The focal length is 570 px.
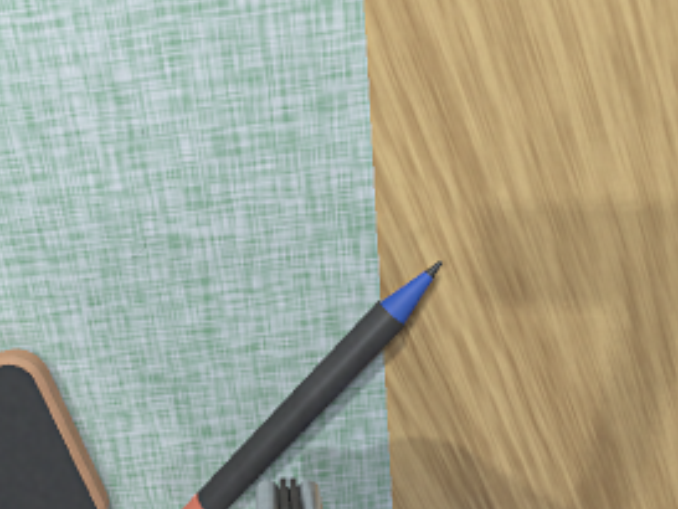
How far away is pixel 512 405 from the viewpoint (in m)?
0.197

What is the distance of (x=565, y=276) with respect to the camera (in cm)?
18.7

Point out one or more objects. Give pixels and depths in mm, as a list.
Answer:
- pen (304, 405): 172 mm

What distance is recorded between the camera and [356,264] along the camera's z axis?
17.3 cm

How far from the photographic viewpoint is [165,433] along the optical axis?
7.02 inches

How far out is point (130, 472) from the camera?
0.591 ft

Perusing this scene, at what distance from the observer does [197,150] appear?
0.155 meters
